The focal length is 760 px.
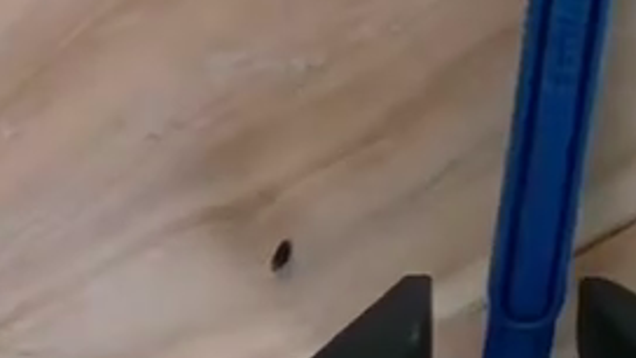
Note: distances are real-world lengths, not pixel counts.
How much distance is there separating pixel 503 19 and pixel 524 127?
0.72 inches

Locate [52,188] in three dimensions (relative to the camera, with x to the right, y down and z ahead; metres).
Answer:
(-0.041, 0.001, 0.127)

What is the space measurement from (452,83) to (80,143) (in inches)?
2.30

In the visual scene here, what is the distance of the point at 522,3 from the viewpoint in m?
0.101

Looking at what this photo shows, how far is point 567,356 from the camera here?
11.2 cm

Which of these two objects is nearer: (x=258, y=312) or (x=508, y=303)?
(x=508, y=303)

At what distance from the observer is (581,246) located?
0.108m

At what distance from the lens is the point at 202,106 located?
0.384ft

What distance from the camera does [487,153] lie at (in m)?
0.108

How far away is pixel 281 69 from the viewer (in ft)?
0.368

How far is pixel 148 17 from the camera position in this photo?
4.53 inches

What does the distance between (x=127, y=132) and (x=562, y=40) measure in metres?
0.067

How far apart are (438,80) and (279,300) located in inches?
1.72

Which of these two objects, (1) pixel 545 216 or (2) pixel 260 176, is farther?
(2) pixel 260 176

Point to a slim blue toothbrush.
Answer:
[548,108]

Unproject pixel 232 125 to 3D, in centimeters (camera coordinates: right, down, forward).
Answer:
(-1.2, -0.8, 11.7)

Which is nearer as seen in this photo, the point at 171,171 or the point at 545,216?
the point at 545,216

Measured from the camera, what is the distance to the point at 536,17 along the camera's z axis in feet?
0.295
